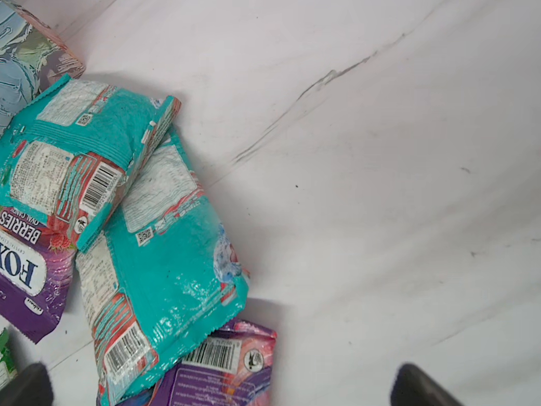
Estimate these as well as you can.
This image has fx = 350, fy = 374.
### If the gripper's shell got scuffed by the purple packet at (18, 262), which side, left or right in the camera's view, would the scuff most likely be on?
Left.

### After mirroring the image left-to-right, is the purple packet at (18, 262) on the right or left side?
Right.

